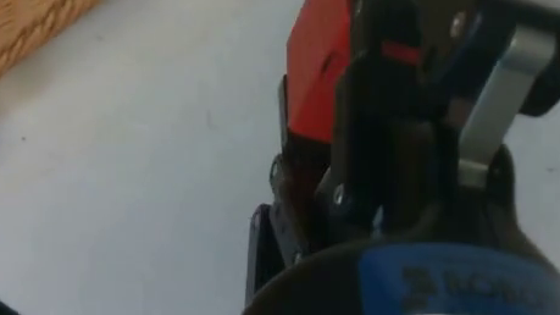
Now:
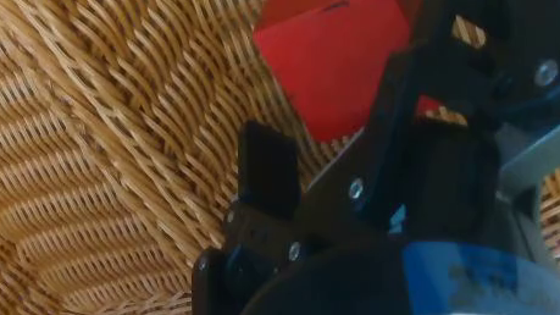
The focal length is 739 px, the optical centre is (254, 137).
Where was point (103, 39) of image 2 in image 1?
out of view
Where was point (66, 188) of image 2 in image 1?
out of view
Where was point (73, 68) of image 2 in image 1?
out of view
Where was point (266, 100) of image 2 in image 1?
out of view
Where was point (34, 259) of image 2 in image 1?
out of view
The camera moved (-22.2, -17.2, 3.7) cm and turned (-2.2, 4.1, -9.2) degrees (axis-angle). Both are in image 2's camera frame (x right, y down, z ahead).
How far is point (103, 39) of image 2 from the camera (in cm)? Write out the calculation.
In image 1: out of view, so can't triangulate
Estimated depth ≈ 28.3 cm
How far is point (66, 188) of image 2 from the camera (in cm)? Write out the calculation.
In image 1: out of view, so can't triangulate
Estimated depth ≈ 41.1 cm
